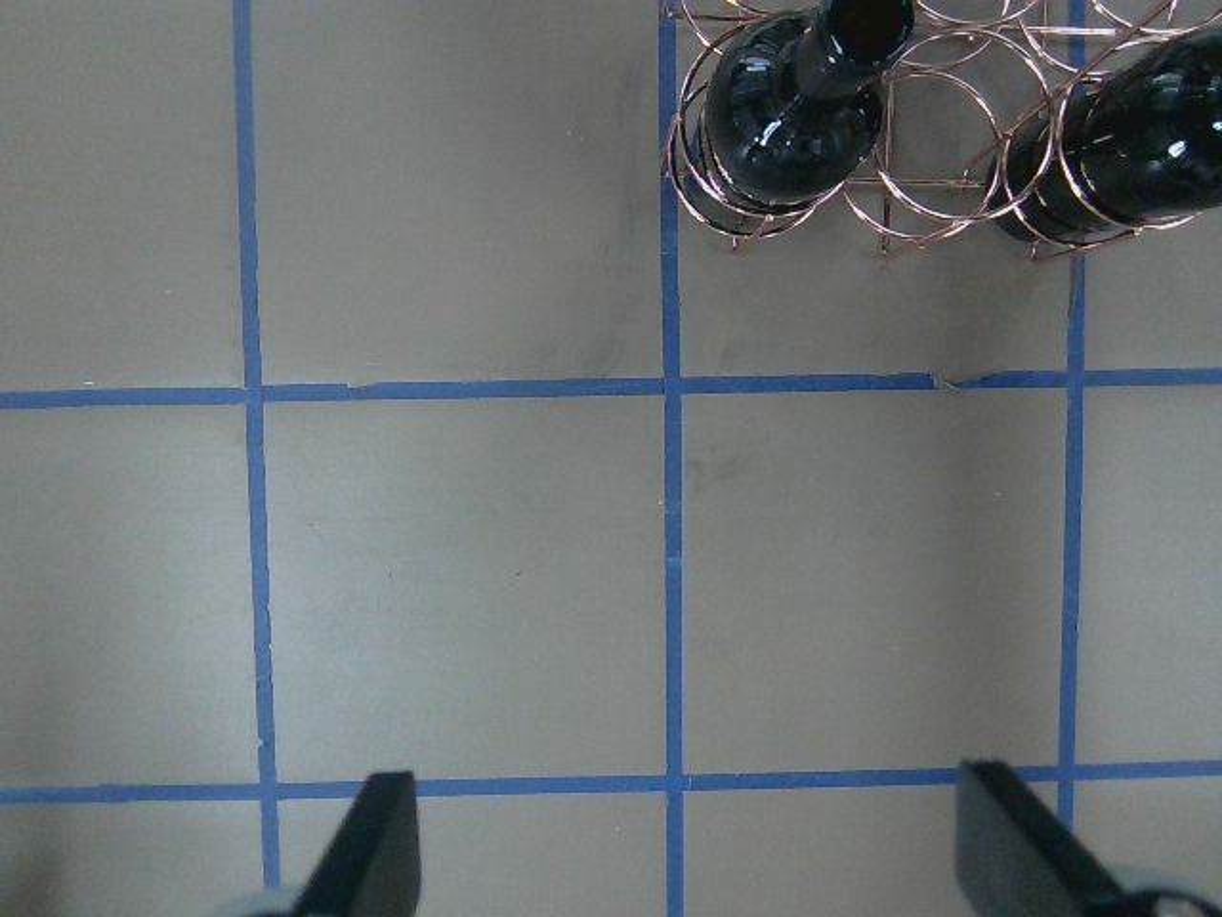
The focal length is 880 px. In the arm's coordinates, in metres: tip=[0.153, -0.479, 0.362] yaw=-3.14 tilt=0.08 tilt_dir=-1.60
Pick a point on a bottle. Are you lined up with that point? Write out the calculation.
Bottle: pixel (1138, 134)
Spot straight below the gripper: (637, 548)
Offset right in the picture ~ 0.205 m
Offset up in the picture ~ 0.186 m
Picture right, in the arm's axes = (cos(yaw), sin(yaw)) = (cos(-3.14), sin(-3.14)) = (-1.000, -0.002)
Picture up, in the arm's axes = (-sin(yaw), cos(yaw)) = (0.002, -1.000)
Move = offset right * picture right + offset up * picture up = 0.205 * (-1.000, -0.002) + 0.186 * (0.002, -1.000) = (-0.205, -0.186) m
New position = tip + move = (0.153, -0.479) + (-0.205, -0.186) = (-0.052, -0.665) m
Length of the move = sqrt((-0.205)**2 + (-0.186)**2) = 0.277 m
Lined up (within 0.02 m)? 0.277 >= 0.02, so no
